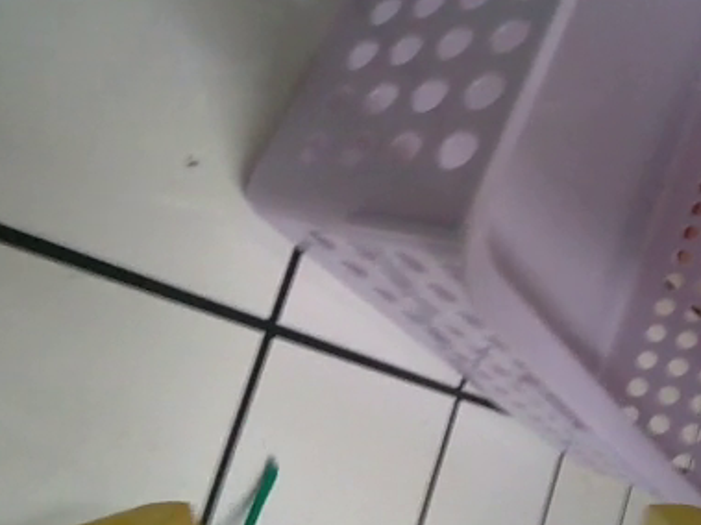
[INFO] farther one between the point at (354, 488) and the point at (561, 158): The point at (561, 158)
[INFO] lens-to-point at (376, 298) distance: 21.9 cm
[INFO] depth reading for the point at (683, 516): 8.2 cm
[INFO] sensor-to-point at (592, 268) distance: 33.6 cm
